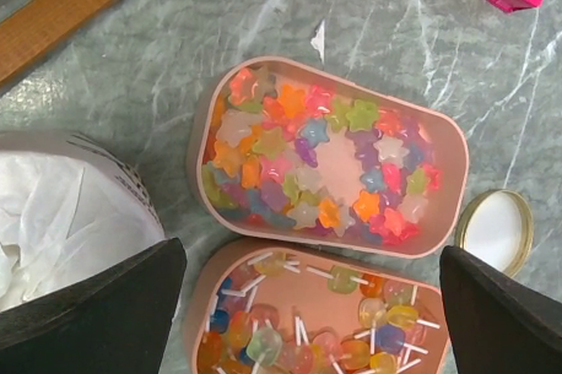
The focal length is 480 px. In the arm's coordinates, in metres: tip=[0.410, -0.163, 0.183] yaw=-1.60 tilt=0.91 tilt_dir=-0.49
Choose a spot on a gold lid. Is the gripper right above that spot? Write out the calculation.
Gold lid: at (528, 223)
Going straight down, the gripper lands at: (199, 206)
Offset right in the image ≈ 0.305 m
Offset up in the image ≈ -0.033 m
Image right, in the arm's axes = (cos(yaw), sin(yaw)) = (cos(-1.60), sin(-1.60)) = (-0.029, -1.000)
Image up, in the arm's axes = (-sin(yaw), cos(yaw)) = (1.000, -0.029)
Move = offset right × image right + offset up × image up = 0.305 × (-0.029, -1.000) + (-0.033) × (1.000, -0.029) = (-0.042, -0.304) m
Goal = tip + move = (0.410, -0.163) + (-0.042, -0.304) = (0.368, -0.467) m
Distance to move = √((-0.042)² + (-0.304)²) = 0.307 m
Lined up (within 0.02 m)? 0.307 ≥ 0.02, so no
